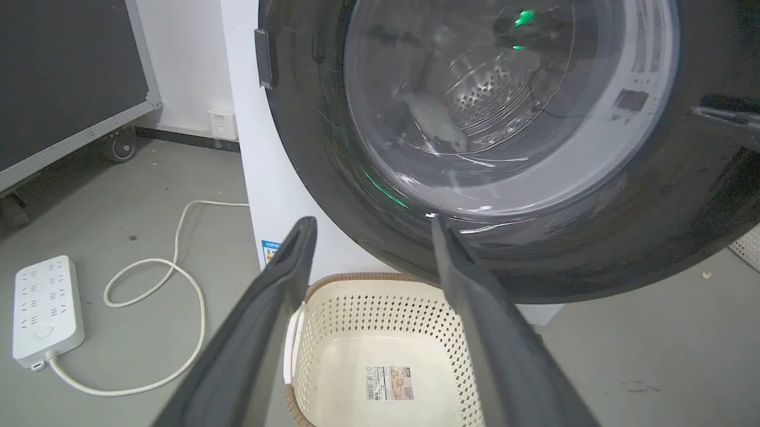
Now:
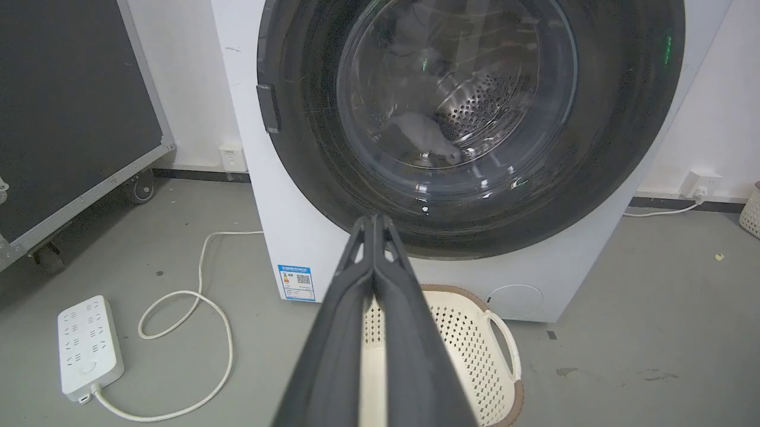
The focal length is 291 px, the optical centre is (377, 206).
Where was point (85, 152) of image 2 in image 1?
[60, 98]
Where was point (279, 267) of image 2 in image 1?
[263, 242]
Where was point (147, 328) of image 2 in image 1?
[114, 295]
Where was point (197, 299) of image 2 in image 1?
[171, 269]
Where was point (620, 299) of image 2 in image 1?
[608, 308]
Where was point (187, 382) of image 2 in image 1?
[152, 357]
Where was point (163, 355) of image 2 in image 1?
[128, 326]
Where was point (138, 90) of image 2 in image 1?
[125, 38]
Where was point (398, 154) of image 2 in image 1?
[402, 136]
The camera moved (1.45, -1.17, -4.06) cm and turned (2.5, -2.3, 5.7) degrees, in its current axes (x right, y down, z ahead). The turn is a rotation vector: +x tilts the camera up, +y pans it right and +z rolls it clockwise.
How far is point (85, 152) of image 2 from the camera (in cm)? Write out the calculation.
Match in image 1: (60, 98)
Lens distortion: too large to triangulate
Depth ~ 76.1 cm
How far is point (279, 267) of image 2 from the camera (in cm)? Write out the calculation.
Match in image 1: (263, 242)
Lens distortion: small
With the camera's turn undone = (263, 242) rotated by (-2.5, 2.3, -5.7) degrees = (280, 265)
Shift in y = 265 - 267 = -2 px, too small to triangulate
Depth ~ 59.9 cm
